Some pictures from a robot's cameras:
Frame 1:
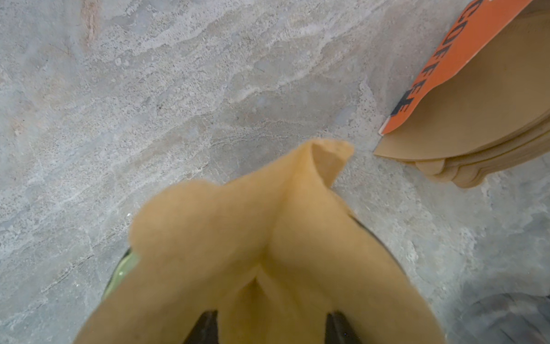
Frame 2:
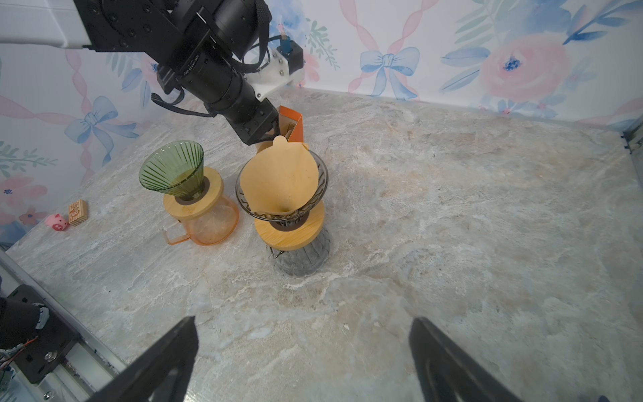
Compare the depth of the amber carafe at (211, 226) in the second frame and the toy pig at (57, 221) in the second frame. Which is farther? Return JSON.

{"result": "toy pig"}

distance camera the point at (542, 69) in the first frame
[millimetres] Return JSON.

{"result_mm": 165}

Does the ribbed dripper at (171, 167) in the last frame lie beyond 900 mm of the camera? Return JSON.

{"result": false}

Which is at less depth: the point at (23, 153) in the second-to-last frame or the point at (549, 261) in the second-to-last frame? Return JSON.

{"result": "point at (549, 261) in the second-to-last frame"}

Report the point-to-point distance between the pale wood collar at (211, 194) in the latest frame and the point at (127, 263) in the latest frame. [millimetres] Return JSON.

{"result_mm": 240}

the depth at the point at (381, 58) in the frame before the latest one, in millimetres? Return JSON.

{"result_mm": 238}

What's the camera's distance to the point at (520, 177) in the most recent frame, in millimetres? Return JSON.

{"result_mm": 420}

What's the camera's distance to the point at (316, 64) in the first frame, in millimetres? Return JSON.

{"result_mm": 243}

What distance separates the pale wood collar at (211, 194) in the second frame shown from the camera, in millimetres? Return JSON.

{"result_mm": 370}

